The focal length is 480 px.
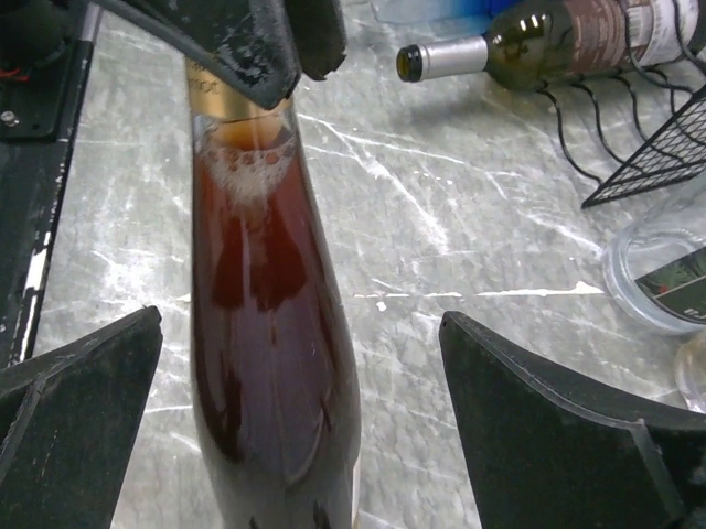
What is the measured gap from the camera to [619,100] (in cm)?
46.7

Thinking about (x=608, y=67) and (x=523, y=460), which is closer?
(x=523, y=460)

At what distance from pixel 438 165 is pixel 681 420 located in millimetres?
370

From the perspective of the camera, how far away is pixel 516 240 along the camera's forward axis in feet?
1.32

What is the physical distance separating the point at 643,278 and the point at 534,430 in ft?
1.03

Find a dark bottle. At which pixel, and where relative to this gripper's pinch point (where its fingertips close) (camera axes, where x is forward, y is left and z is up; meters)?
[557, 39], offset (0.245, -0.180, 0.199)

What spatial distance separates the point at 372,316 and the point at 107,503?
0.868 feet

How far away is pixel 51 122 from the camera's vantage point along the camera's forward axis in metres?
0.39

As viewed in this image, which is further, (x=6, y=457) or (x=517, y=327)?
(x=517, y=327)

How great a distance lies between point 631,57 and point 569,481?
17.79 inches

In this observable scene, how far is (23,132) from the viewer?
0.38m

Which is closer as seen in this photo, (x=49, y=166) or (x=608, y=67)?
(x=49, y=166)

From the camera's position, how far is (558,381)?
3.58 inches

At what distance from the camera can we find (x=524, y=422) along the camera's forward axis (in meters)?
0.09

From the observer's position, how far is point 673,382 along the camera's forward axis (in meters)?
0.37

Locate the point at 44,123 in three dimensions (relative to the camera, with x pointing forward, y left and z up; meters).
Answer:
(0.387, 0.264, 0.120)

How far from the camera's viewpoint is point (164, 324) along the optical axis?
0.34m

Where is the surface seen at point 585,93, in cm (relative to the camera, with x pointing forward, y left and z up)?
(46.9, -22.0, 16.3)
